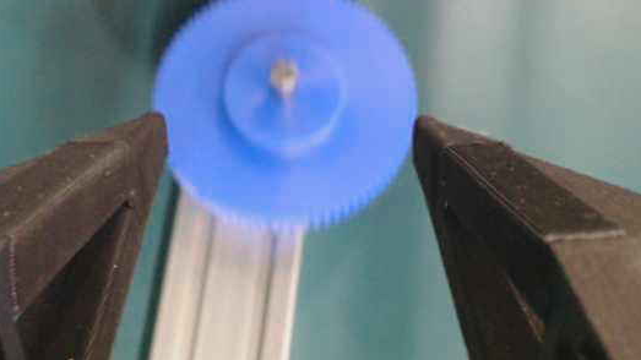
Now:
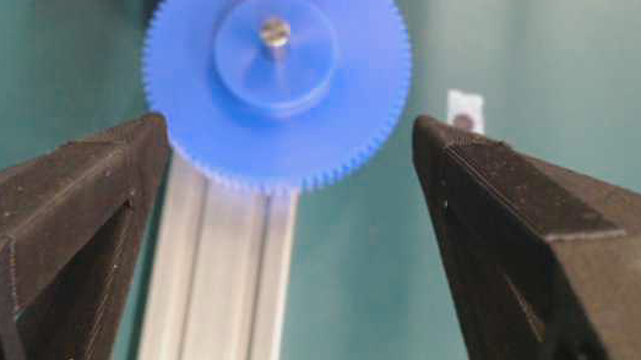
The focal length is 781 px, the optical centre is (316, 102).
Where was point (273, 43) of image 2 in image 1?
[282, 82]
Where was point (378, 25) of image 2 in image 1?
[384, 67]
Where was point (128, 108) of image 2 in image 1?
hidden
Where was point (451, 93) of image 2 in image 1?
hidden
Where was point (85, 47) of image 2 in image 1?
[94, 86]
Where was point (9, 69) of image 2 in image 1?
[19, 107]
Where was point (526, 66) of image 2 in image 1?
[529, 110]
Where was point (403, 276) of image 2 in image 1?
[408, 317]
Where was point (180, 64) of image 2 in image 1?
[190, 103]
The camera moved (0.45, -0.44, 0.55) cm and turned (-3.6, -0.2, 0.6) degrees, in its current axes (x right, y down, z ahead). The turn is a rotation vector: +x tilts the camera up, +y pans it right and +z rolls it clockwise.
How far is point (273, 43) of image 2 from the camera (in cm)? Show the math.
In image 1: (282, 82)
Lens distortion: small
Corrected for the turn = (282, 82) rotated by (3.6, 0.2, -0.6) degrees = (284, 33)
Shift in x = 284 - 273 = 11 px
Pixels from centre = 284 - 316 = -32 px
Depth = (focal length × move right - pixels from centre × move ahead) / shift = (781 × 0.45 - (-32) × 0.55) / 11 = (351.45 - (-17.6)) / 11 = 369.05 / 11 = 33.6 cm
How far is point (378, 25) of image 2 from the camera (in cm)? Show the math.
In image 1: (384, 67)
Lens distortion: small
Corrected for the turn = (384, 67) rotated by (3.6, 0.2, -0.6) degrees = (386, 17)
Shift in x = 386 - 378 = 8 px, too small to triangulate
Estimated depth ≈ 36.5 cm
